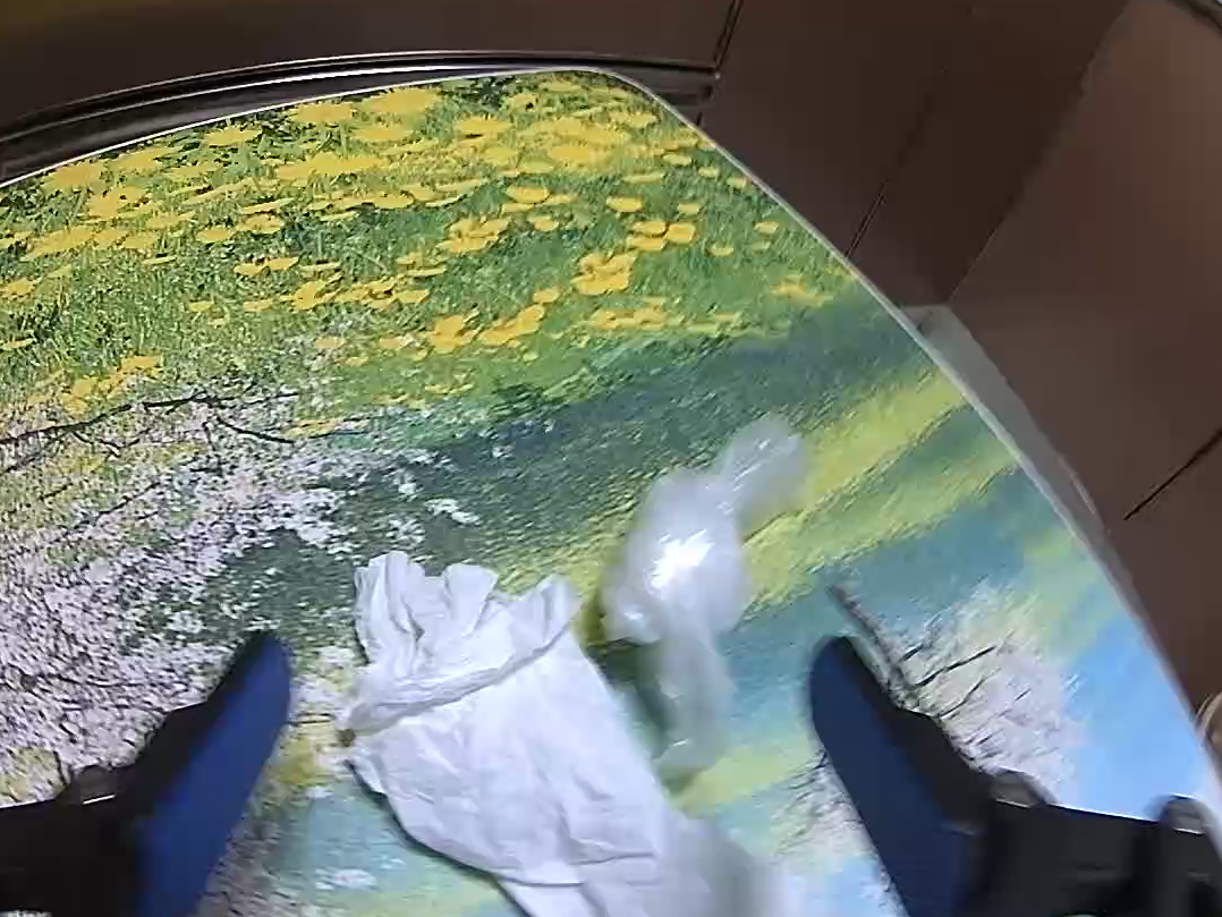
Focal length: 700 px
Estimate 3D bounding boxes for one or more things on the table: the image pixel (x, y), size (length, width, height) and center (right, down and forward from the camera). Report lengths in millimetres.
1. clear plastic bag: [678, 583]; [92, 45, 32]; [25, 29, 179] mm

